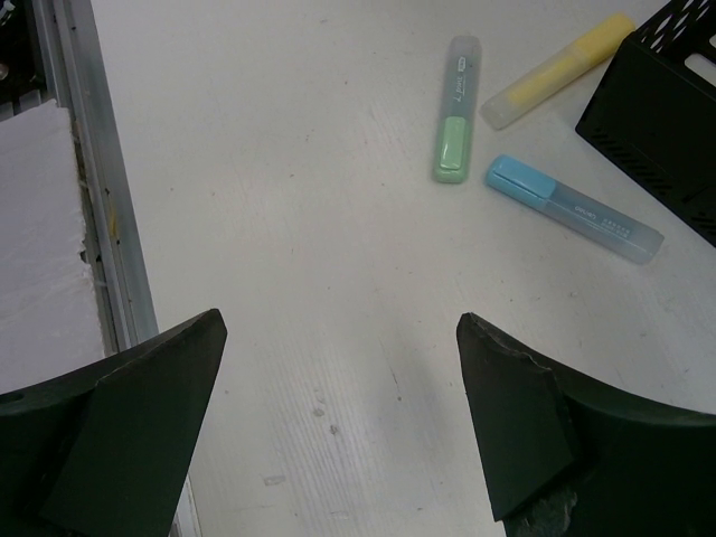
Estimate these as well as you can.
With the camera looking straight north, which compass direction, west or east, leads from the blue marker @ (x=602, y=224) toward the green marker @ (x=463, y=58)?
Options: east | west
west
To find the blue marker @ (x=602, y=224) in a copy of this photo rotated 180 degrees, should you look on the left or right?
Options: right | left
left
